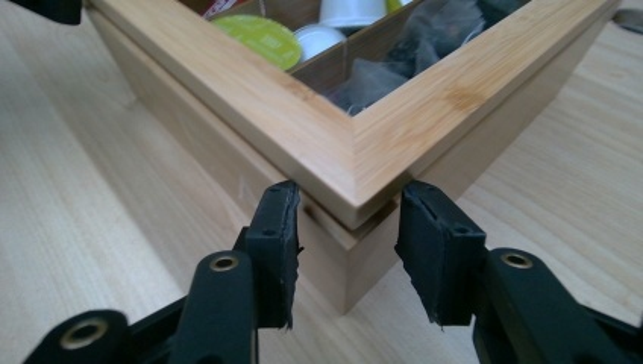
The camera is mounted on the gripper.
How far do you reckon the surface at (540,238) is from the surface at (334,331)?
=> Approximately 4.8 inches.
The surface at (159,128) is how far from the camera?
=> Approximately 9.3 inches.
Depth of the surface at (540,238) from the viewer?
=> Approximately 7.0 inches.
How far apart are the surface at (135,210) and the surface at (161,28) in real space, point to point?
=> Approximately 4.2 inches.
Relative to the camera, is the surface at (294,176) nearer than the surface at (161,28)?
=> Yes.
